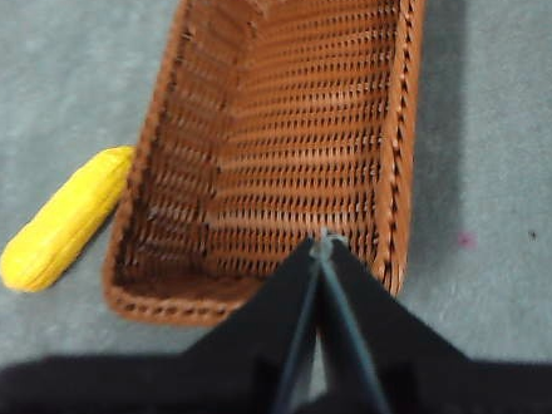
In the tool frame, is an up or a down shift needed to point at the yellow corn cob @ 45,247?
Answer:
The gripper should go down.
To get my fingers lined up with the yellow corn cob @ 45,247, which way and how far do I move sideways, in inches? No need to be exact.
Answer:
Just about 8 inches to the left.
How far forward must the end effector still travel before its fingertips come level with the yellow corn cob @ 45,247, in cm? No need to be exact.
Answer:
25 centimeters.
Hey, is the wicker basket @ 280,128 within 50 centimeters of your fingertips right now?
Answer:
yes
